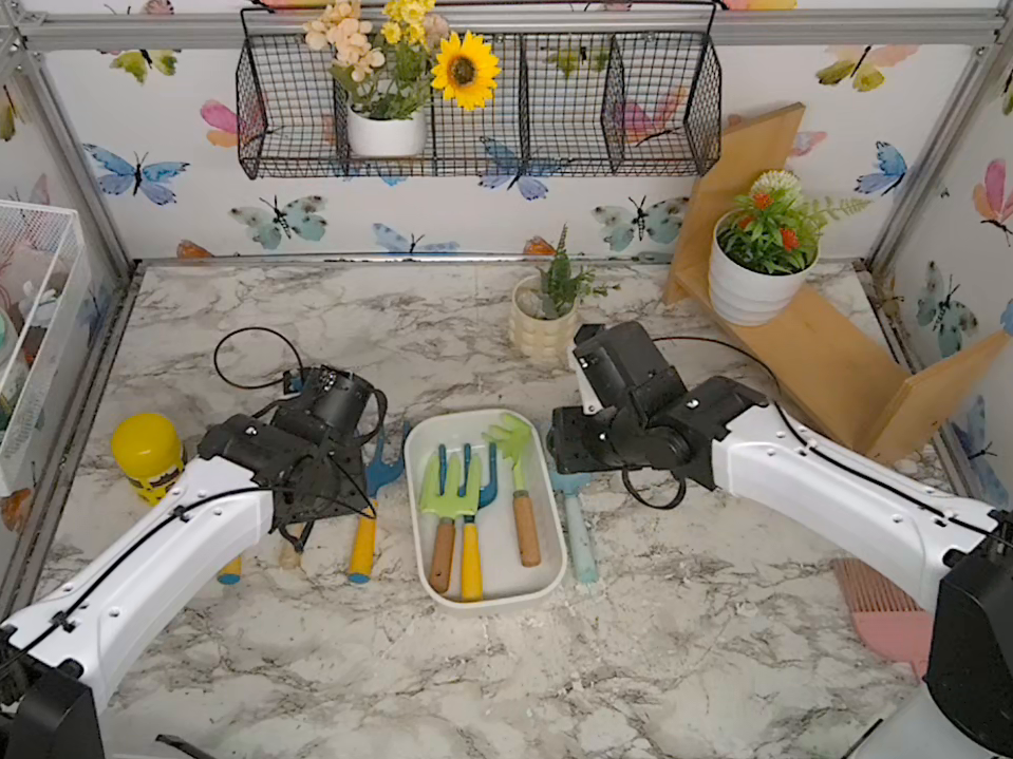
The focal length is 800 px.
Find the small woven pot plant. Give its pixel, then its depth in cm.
(543, 307), 104.4 cm
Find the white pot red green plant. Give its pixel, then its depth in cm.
(764, 245), 94.5 cm
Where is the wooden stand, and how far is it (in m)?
(825, 356), 1.037 m
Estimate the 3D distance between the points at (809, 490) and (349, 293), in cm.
79.8
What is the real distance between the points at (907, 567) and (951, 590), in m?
0.042
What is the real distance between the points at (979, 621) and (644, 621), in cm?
48.3
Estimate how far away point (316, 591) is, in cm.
91.0
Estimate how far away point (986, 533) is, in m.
0.469
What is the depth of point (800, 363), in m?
1.024
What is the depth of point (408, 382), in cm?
109.8
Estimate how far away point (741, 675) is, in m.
0.851
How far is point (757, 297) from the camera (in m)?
1.009
